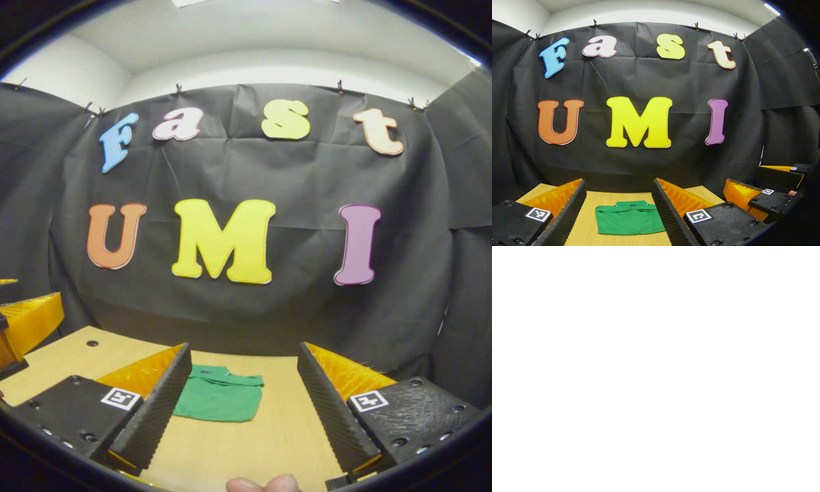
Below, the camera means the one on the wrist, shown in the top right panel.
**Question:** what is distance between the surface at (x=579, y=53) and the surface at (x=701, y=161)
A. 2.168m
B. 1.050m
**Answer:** B

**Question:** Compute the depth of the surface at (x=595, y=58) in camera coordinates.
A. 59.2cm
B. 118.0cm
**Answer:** A

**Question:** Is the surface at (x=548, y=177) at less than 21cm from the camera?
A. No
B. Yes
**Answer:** A

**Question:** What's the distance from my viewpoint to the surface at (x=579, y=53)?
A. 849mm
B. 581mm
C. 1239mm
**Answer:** B

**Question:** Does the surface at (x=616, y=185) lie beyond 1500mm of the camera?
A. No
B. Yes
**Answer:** A

